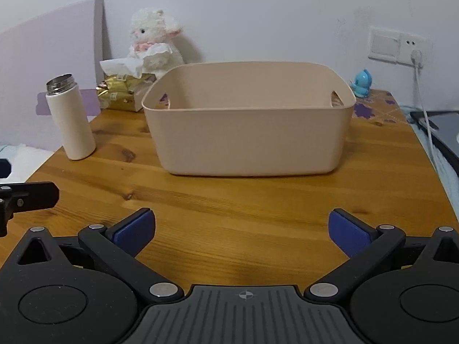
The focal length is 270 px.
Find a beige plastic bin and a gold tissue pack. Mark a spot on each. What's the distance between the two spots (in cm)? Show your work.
Beige plastic bin: pixel (234, 118), depth ≈ 33.0 cm
Gold tissue pack: pixel (119, 92), depth ≈ 60.6 cm
Gap across the image ≈ 31.0 cm
Depth gap = 60.6 - 33.0 = 27.6 cm
Straight-line distance = √(gap across the image² + depth gap²) = √(31.0² + 27.6²) = 41.5 cm
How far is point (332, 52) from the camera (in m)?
0.673
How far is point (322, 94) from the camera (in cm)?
49.2
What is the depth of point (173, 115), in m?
0.333
